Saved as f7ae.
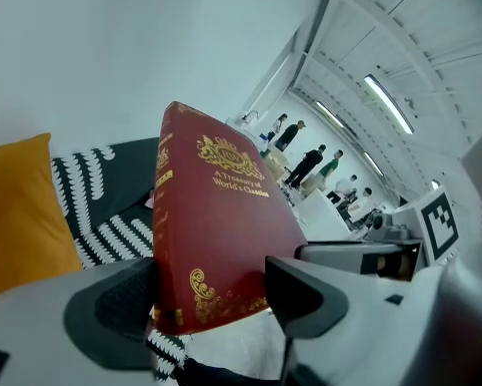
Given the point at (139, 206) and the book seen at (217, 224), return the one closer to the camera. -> the book seen at (217, 224)
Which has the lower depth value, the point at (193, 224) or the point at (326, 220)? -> the point at (193, 224)
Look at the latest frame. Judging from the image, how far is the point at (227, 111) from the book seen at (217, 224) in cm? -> 142 centimeters
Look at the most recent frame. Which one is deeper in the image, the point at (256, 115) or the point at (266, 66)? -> the point at (256, 115)
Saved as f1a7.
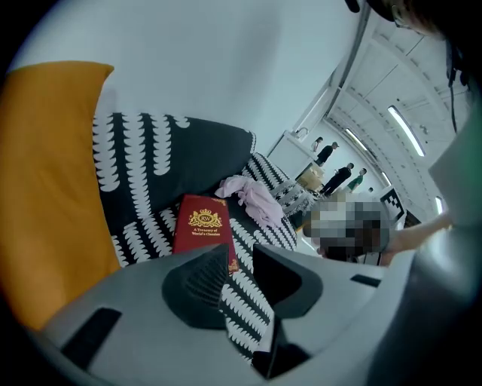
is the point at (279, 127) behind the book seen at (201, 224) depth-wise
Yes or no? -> yes
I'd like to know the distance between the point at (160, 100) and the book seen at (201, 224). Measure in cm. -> 37 centimeters
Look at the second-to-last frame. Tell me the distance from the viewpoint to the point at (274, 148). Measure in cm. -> 346 centimeters
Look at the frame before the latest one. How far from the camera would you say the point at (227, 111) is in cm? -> 129 centimeters
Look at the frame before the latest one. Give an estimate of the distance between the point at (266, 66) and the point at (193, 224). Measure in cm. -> 180 centimeters
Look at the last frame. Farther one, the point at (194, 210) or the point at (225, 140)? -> the point at (225, 140)
